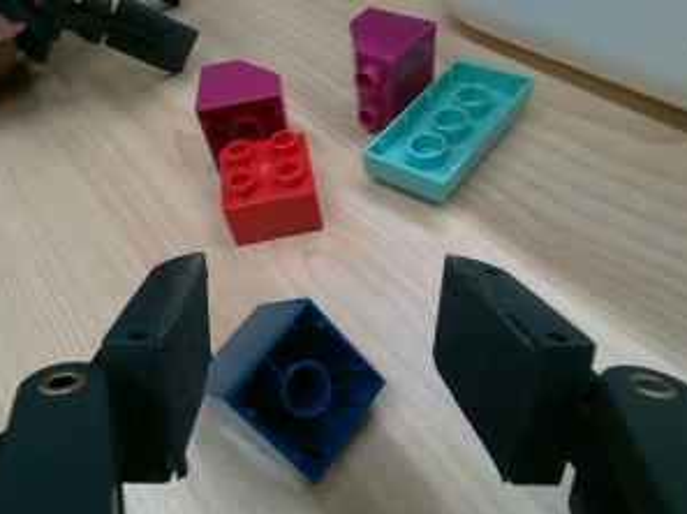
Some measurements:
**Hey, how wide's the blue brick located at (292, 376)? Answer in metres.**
The true width of the blue brick located at (292, 376) is 0.039 m.

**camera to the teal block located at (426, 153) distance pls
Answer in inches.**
The teal block located at (426, 153) has a depth from the camera of 7.0 in.

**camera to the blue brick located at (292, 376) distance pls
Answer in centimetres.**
Along the camera's viewing axis, the blue brick located at (292, 376) is 12.5 cm out.

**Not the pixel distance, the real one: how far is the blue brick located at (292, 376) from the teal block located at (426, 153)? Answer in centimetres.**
Straight-line distance, the blue brick located at (292, 376) to the teal block located at (426, 153): 9.9 cm.

